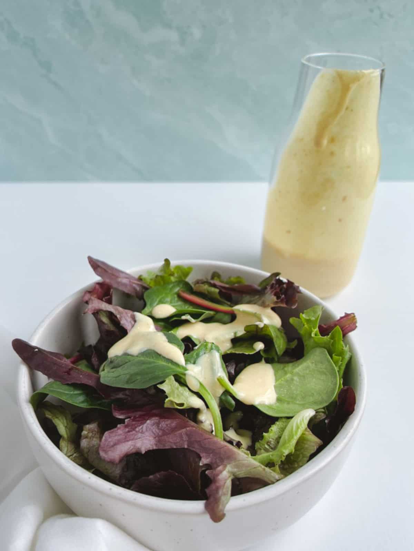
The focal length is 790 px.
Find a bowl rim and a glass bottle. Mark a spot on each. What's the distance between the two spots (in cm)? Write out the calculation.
Bowl rim: at (187, 505), depth ≈ 33.0 cm
Glass bottle: at (324, 174), depth ≈ 51.6 cm
Offset in the image plane ≈ 18.2 cm
Depth offset = 51.6 - 33.0 = 18.6 cm
Straight-line distance = √(offset in the image plane² + depth offset²) = √(18.2² + 18.6²) = 26.0 cm
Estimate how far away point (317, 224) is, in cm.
53.2
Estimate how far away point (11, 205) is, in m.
0.709
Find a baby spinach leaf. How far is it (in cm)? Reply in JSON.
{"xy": [138, 370], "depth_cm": 37.6}
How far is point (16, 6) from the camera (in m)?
0.709
